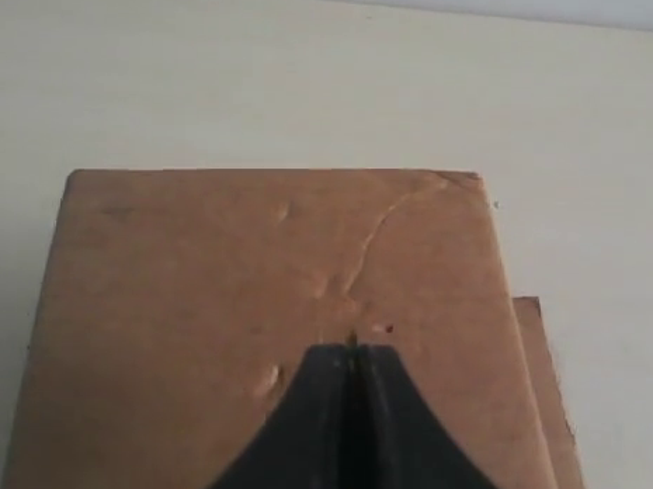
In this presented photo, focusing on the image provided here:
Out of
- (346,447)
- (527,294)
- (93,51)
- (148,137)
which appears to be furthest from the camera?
(93,51)

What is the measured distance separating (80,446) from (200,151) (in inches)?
8.34

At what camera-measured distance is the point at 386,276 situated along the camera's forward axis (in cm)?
20.4

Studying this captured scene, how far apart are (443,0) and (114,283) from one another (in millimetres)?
323

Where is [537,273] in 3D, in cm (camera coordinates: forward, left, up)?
(33.5, -10.3, -1.4)

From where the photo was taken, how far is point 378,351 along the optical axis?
113mm

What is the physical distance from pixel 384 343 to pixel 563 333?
0.157m

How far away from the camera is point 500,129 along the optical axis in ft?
1.263

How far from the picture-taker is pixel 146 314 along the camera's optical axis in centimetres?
19.2

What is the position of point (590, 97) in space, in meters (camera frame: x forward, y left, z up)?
(0.405, -0.157, 0.087)

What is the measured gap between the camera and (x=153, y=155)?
35.6cm

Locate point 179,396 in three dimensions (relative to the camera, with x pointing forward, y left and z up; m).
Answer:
(0.180, 0.037, -0.039)

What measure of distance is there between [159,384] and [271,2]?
1.016ft

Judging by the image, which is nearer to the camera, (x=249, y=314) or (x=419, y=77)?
(x=249, y=314)

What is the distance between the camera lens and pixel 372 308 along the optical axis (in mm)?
198

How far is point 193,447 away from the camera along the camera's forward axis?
0.569 ft

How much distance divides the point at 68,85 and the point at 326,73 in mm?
142

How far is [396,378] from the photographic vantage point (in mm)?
103

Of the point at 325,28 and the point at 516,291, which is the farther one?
the point at 325,28

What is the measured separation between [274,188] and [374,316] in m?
0.053

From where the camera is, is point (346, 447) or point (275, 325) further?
point (275, 325)

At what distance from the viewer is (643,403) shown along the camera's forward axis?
302 millimetres

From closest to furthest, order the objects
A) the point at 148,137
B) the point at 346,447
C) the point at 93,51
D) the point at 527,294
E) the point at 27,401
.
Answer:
the point at 346,447 → the point at 27,401 → the point at 527,294 → the point at 148,137 → the point at 93,51
